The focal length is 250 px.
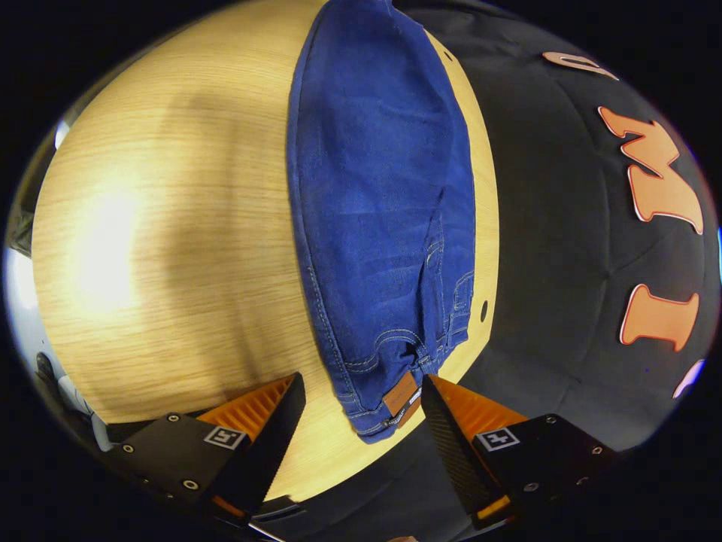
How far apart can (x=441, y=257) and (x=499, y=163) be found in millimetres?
550

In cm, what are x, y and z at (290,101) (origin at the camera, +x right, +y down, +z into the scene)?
(-4.2, -11.6, 10.6)

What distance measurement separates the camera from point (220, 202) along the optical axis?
0.096 metres

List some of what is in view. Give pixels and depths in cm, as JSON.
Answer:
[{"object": "booth wall", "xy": [553, 225], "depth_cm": 47.0}, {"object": "waist", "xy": [395, 391], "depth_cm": 19.6}]

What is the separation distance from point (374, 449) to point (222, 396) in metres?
0.226

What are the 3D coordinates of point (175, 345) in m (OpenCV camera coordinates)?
(-0.085, 0.038, 0.081)

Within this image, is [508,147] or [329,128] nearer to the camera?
[329,128]

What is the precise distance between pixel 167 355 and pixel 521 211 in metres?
0.727

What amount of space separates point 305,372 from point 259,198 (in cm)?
12.0

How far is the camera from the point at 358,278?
155 mm

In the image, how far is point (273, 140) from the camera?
10.9 cm

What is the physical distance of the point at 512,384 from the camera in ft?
1.783

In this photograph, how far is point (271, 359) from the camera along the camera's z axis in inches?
4.77

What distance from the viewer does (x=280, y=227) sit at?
0.397ft

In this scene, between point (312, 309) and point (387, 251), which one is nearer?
point (312, 309)

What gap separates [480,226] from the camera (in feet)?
1.313

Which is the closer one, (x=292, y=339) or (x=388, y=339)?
(x=292, y=339)

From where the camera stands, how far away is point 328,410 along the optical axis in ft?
0.513
